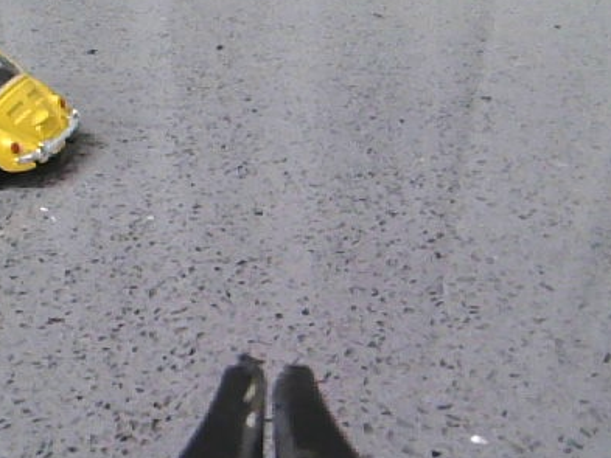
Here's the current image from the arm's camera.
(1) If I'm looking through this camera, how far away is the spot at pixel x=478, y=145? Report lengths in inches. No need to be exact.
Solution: I'd say 11 inches.
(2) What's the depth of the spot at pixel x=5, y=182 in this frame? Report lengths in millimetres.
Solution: About 257 millimetres.
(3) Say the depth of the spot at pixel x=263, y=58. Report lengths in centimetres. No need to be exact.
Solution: It's 35 centimetres away.
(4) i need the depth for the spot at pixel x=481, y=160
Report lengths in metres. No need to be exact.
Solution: The spot at pixel x=481, y=160 sits about 0.28 metres away.
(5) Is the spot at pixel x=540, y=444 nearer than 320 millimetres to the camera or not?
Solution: yes
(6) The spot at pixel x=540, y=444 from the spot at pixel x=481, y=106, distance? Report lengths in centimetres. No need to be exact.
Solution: Looks like 17 centimetres.
